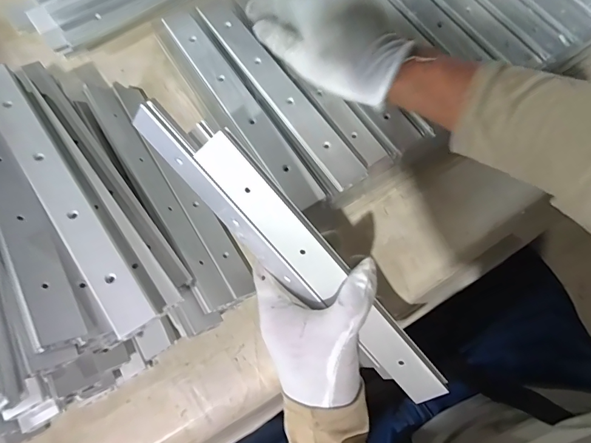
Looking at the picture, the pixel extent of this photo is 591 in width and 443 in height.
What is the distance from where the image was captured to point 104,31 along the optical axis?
0.45m

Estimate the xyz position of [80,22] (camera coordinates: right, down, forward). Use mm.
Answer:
(-233, -215, 438)

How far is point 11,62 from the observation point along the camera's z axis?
1.503 feet

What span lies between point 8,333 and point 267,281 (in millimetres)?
174

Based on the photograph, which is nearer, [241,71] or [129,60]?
[241,71]

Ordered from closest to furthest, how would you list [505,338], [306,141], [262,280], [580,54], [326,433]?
1. [326,433]
2. [262,280]
3. [306,141]
4. [580,54]
5. [505,338]

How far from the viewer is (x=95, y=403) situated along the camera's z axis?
1.114 feet

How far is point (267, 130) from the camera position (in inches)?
14.88

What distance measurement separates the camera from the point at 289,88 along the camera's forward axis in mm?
385

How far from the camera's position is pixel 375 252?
38.5 centimetres

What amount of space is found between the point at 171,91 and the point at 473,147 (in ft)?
1.05

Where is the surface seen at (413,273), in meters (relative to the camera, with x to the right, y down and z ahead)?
(0.110, 0.048, 0.378)

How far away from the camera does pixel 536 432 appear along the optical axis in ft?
1.19

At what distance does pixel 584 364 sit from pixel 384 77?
41.8cm

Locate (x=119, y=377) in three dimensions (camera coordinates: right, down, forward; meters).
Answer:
(-0.147, 0.131, 0.340)

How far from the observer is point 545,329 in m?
0.50

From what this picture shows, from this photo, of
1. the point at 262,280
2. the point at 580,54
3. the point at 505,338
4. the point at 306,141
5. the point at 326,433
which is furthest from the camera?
the point at 505,338

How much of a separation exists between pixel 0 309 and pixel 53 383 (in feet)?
0.20

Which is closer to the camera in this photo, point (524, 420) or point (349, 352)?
point (349, 352)

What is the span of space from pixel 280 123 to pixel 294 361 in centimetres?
21.1

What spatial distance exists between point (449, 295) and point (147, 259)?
13.36 inches

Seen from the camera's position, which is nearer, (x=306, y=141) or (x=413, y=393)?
(x=413, y=393)

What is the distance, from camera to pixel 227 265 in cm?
36.6
